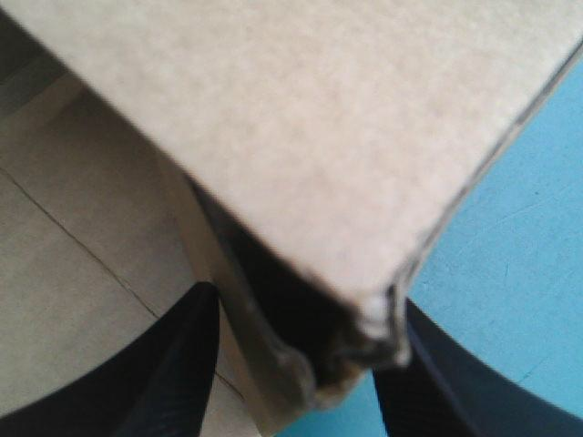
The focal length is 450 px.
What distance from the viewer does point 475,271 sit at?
0.262 m

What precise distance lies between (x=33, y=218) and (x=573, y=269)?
12.50 inches

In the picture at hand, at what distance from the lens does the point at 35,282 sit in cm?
25.6

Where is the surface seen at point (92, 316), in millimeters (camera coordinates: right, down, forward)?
(-109, 66, 250)

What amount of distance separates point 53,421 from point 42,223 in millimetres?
238

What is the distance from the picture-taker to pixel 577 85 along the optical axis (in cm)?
30.6

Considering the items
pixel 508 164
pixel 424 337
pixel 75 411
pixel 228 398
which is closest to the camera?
pixel 75 411

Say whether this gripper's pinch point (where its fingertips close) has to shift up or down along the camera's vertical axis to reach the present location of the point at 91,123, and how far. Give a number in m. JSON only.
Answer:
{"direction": "up", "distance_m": 0.080}

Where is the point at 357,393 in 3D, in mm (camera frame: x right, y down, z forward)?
(35, 103, 238)

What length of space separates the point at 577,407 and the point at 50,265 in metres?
0.297

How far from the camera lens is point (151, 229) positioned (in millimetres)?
268

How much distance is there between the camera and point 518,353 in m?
0.246

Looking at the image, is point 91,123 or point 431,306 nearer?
point 431,306

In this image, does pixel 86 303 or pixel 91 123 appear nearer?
pixel 86 303

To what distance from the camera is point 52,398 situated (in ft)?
0.223

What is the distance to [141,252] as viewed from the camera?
0.263m

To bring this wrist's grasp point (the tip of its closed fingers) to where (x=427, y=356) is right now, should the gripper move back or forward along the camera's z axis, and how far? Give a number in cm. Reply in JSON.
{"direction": "back", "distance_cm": 3.8}

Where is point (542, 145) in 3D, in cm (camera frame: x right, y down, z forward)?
(16.1, -3.3, 29.1)

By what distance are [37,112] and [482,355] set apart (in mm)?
307

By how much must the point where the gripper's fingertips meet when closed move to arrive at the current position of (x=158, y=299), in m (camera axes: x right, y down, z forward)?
(-0.076, 0.025, 0.131)

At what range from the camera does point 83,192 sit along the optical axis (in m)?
0.276

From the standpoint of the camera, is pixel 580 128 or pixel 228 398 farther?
pixel 580 128

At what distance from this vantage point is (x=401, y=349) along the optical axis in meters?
0.096

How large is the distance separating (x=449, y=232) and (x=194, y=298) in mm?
202

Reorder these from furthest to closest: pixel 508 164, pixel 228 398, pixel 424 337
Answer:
pixel 508 164, pixel 228 398, pixel 424 337

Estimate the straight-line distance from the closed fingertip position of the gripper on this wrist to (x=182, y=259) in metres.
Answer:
0.154
